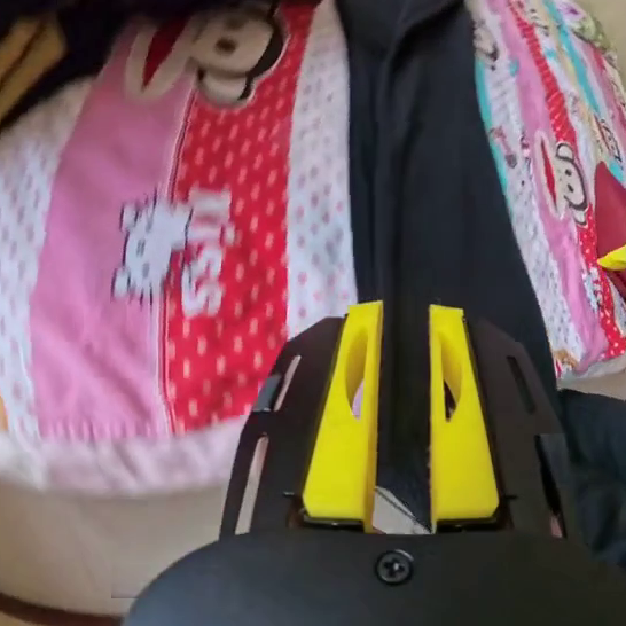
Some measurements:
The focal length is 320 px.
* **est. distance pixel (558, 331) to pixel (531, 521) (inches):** 15.5
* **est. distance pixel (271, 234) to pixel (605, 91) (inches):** 50.8
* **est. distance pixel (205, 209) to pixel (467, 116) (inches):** 13.1
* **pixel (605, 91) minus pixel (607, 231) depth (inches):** 8.1
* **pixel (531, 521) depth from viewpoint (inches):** 1.8
